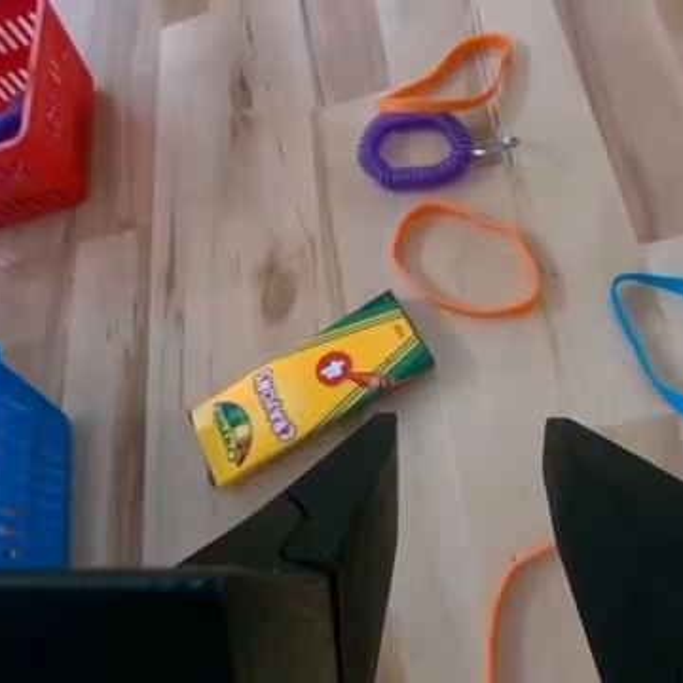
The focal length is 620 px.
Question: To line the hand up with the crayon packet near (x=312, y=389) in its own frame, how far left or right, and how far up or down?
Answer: left: 0.051 m and down: 0.043 m

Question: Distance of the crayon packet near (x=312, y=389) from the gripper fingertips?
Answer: about 0.142 m

